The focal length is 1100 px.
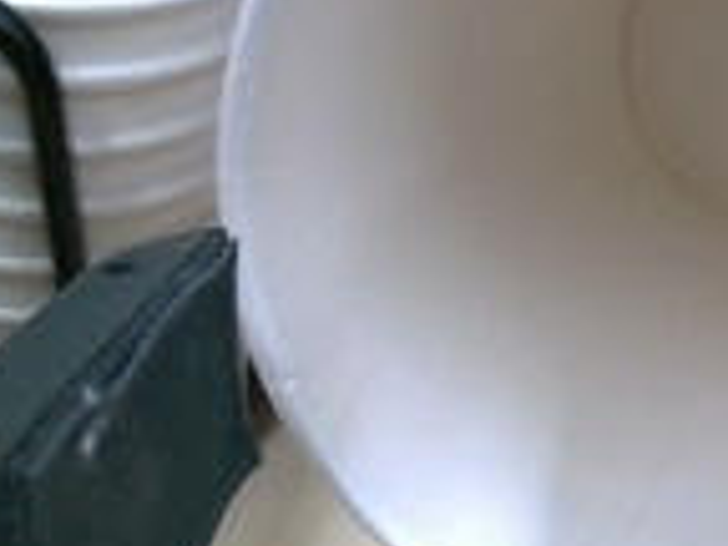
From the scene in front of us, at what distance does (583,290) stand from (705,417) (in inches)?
0.99

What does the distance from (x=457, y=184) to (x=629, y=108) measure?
4.2 cm

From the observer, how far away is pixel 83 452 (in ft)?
0.244

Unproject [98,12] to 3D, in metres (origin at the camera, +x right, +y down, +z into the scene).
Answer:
(-0.042, -0.043, 0.187)

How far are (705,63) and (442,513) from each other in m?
0.084

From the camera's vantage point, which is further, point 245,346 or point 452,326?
point 452,326

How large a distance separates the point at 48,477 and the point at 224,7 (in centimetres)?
14.5

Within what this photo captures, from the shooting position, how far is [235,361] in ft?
0.327

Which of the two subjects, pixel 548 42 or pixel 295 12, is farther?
pixel 548 42

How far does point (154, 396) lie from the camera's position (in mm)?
83

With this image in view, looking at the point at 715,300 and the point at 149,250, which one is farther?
the point at 715,300

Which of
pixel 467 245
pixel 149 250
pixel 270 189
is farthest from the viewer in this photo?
pixel 467 245

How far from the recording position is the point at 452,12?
0.127 meters

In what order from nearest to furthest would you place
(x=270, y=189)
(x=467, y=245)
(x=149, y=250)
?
(x=149, y=250) → (x=270, y=189) → (x=467, y=245)

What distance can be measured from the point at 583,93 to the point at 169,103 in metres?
0.083

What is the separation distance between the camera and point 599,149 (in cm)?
16.0

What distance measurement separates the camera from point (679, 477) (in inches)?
4.90

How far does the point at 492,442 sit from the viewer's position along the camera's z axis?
0.418 feet

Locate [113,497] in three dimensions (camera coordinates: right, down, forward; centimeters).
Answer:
(-1.6, 1.5, 7.9)

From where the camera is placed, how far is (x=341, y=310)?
12.4cm

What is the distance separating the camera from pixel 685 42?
0.160m

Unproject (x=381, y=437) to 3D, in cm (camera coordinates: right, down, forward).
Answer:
(0.2, 1.8, 12.2)

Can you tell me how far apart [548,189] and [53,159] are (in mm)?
90
